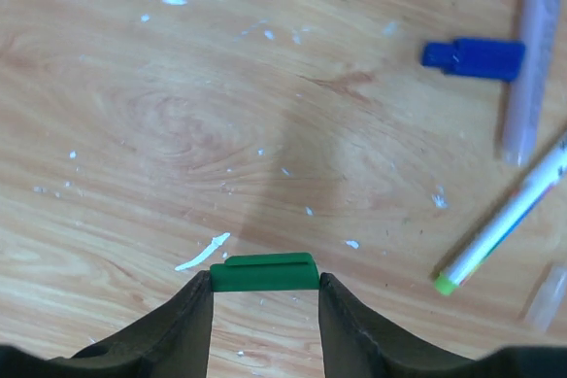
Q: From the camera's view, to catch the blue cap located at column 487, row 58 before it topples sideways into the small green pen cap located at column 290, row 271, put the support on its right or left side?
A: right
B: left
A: B
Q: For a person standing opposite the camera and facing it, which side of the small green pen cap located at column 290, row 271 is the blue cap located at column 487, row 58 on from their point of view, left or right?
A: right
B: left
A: B
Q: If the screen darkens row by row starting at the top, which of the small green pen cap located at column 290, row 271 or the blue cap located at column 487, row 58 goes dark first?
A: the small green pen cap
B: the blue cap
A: B
